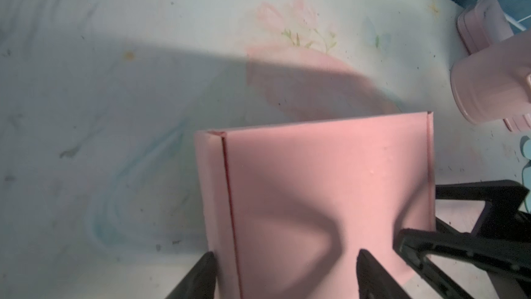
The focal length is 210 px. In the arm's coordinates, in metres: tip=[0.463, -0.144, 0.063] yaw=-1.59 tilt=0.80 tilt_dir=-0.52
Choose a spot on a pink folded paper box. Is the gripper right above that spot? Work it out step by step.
Pink folded paper box: at (317, 188)
Spot straight below the gripper: (283, 260)
Error right in the image ~ 0.014 m
Error up in the image ~ 0.029 m
Image right, in the arm's axes = (cos(yaw), sin(yaw)) = (cos(-1.59), sin(-1.59)) = (-0.019, -1.000)
Image up, in the arm's axes = (-sin(yaw), cos(yaw)) = (1.000, -0.019)
Move = error right * image right + error up * image up = 0.014 * (-0.019, -1.000) + 0.029 * (1.000, -0.019) = (0.029, -0.015) m
New position = tip + move = (0.463, -0.144) + (0.029, -0.015) = (0.492, -0.159) m
Distance to move = sqrt(0.029**2 + (-0.015)**2) = 0.033 m
Lined up (within 0.02 m)? 0.033 >= 0.02, so no
